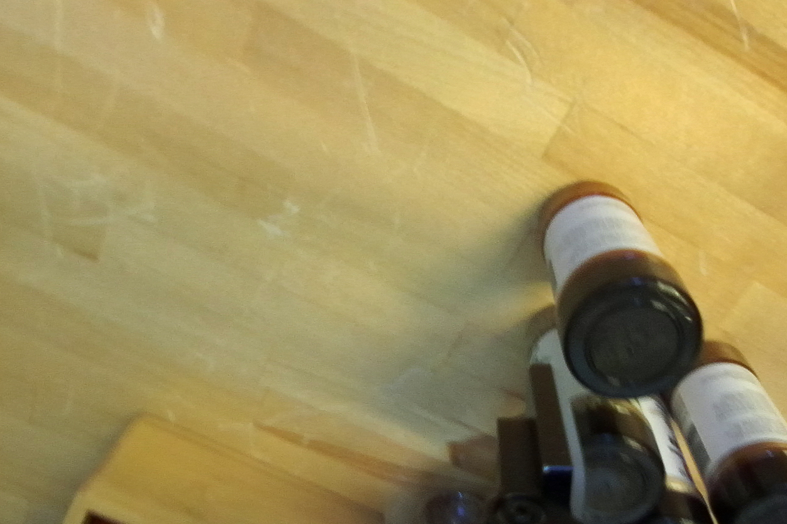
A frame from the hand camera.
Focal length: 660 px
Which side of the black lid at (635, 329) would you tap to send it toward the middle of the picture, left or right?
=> Right
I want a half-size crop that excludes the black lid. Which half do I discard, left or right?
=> Right
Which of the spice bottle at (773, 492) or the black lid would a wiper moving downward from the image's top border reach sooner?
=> The black lid
